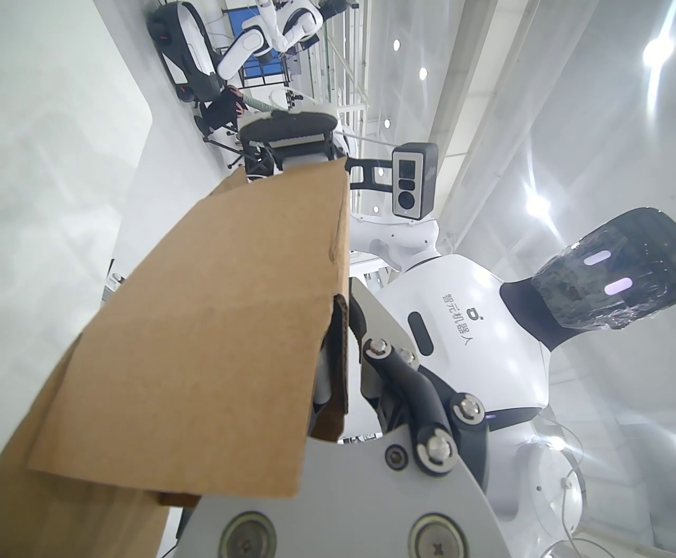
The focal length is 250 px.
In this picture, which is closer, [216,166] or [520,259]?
[216,166]

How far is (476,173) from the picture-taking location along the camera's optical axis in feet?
16.283

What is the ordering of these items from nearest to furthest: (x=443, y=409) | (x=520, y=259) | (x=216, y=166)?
(x=443, y=409), (x=216, y=166), (x=520, y=259)

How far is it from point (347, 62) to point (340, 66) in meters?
0.152

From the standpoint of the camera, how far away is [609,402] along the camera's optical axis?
310.2 centimetres

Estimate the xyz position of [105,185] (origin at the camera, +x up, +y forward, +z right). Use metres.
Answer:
(0.127, 0.325, -0.326)

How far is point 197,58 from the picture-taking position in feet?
5.794

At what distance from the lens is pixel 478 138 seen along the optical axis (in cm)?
474.6

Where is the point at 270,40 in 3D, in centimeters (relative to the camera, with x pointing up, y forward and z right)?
(198.6, 199.2, -62.1)

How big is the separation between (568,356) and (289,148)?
5.105 meters

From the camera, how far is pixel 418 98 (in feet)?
16.156

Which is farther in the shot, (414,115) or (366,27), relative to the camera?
(414,115)

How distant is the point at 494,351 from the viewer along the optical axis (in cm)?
34.1

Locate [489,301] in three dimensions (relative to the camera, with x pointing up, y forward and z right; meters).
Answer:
(-0.034, 0.384, 0.223)

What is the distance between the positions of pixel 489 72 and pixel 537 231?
267.5 centimetres

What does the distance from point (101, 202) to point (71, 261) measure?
0.102m

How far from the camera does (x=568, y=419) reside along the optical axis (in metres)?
3.778

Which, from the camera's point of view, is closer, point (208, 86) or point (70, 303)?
point (70, 303)

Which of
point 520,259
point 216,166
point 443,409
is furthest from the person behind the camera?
point 520,259

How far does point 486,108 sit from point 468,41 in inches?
43.25

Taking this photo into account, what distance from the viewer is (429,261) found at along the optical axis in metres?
0.453

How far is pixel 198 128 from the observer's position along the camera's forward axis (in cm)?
238.0
